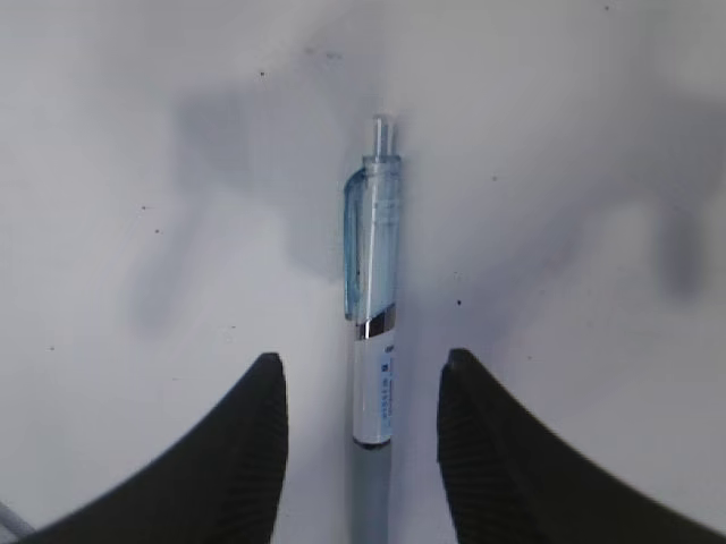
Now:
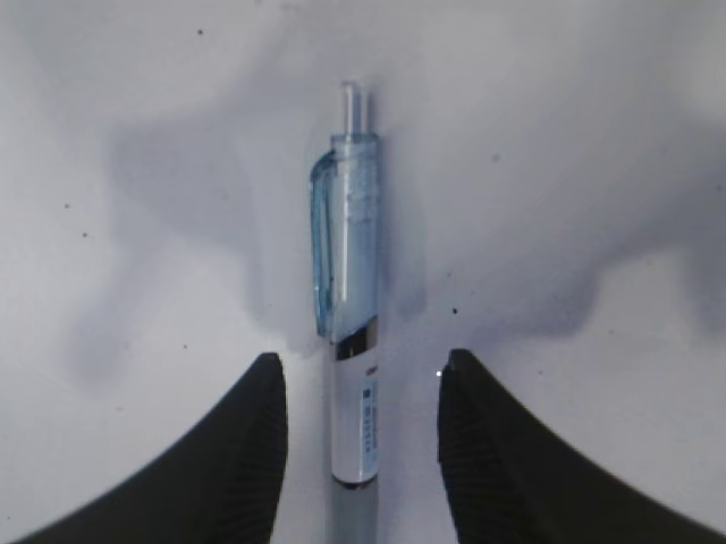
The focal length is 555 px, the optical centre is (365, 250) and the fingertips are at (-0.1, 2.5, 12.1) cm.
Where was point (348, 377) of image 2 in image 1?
[369, 353]
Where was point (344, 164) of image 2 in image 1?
[373, 179]
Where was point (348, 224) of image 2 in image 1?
[375, 227]
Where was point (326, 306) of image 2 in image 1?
[353, 295]
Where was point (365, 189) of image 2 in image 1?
[389, 199]
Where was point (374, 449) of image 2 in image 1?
[390, 415]
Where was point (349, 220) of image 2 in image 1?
[376, 223]
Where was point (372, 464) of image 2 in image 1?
[388, 428]
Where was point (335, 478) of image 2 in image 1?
[354, 440]
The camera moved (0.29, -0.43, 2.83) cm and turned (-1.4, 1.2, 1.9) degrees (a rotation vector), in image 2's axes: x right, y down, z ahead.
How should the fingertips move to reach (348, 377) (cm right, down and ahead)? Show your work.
In image 1: (369, 353)
Lens distortion: small
Without the rotation = (369, 353) rotated by (1.4, -1.2, -1.9) degrees = (361, 339)
Disparity in y = 339 - 377 = -38 px
Pixels from centre = 339 - 250 = 89 px
Depth = (focal length * move down - pixels from centre * move ahead) / disparity = (555 * (-0.43) - 89 * 2.83) / (-38) = (-238.65 - 251.87) / (-38) = -490.52 / (-38) = 12.9 cm
Right of the camera = (x - centre x) * depth / focal length = (348 - 365) * 12.9 / 555 = -0.4 cm
Down from the camera = (y - centre y) * depth / focal length = (377 - 250) * 12.9 / 555 = 3.0 cm
Offset = (right, down, depth) - fingertips = (-0.4, 3.0, 12.9) - (-0.1, 2.5, 12.1) = (-0.3, 0.5, 0.8) cm
Between the fingers? maybe
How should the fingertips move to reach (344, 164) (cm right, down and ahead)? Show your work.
In image 1: (373, 179)
Lens distortion: small
Without the rotation = (373, 179) rotated by (1.4, -1.2, -1.9) degrees = (359, 165)
Disparity in x = 359 - 344 = 15 px
Pixels from centre = 359 - 365 = -6 px
Depth = (focal length * move right - pixels from centre * move ahead) / disparity = (555 * 0.29 - (-6) * 2.83) / 15 = (160.95 - (-16.98)) / 15 = 177.93 / 15 = 11.9 cm
Right of the camera = (x - centre x) * depth / focal length = (344 - 365) * 11.9 / 555 = -0.5 cm
Down from the camera = (y - centre y) * depth / focal length = (164 - 250) * 11.9 / 555 = -1.8 cm
Offset = (right, down, depth) - fingertips = (-0.5, -1.8, 11.9) - (-0.1, 2.5, 12.1) = (-0.4, -4.3, -0.2) cm
Between the fingers? no
